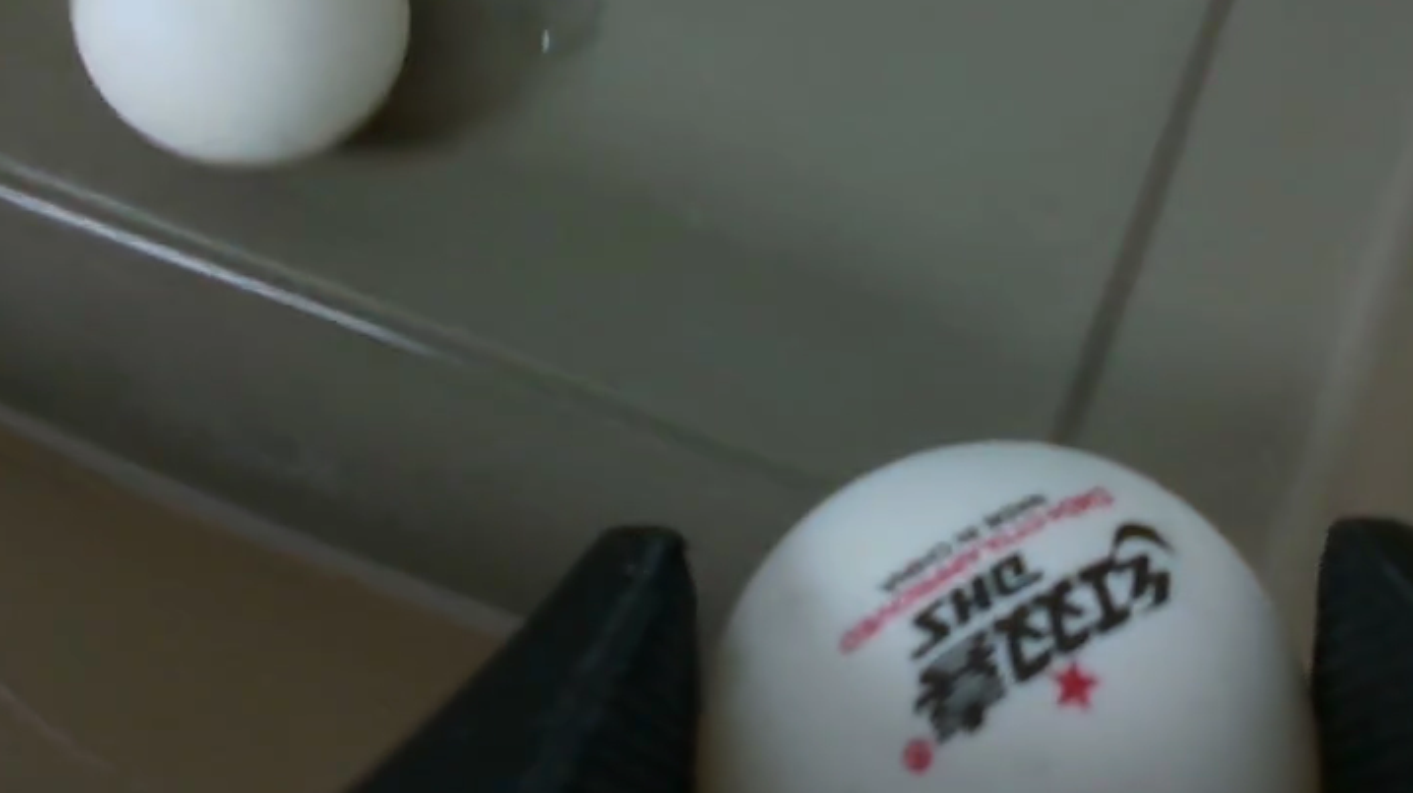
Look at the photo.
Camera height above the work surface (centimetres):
23.9
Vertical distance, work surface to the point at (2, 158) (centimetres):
0.0
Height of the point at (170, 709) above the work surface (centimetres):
4.7
